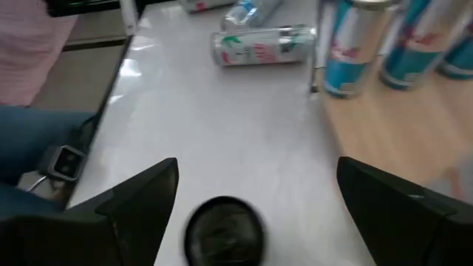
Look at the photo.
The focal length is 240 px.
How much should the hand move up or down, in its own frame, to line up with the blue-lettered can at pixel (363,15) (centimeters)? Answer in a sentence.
For the arm to point straight at the blue-lettered can at pixel (363,15), its up/down shift in the gripper's frame is 7.8 centimeters up.

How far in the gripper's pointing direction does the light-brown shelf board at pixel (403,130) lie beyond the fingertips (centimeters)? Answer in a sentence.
In the gripper's forward direction, the gap from the tips to the light-brown shelf board at pixel (403,130) measures 16.2 centimeters.

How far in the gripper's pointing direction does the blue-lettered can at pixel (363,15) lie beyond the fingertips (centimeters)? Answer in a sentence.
In the gripper's forward direction, the gap from the tips to the blue-lettered can at pixel (363,15) measures 13.3 centimeters.

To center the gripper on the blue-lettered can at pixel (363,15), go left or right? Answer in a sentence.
To center on the blue-lettered can at pixel (363,15), the arm must translate right.

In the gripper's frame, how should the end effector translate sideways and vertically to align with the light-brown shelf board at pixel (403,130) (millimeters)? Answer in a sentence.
The alignment correction needed for the light-brown shelf board at pixel (403,130) in the tool frame is 182 millimeters right and 38 millimeters down.

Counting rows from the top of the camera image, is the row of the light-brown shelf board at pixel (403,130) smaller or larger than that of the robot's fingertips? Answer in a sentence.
The row number is smaller for the light-brown shelf board at pixel (403,130).

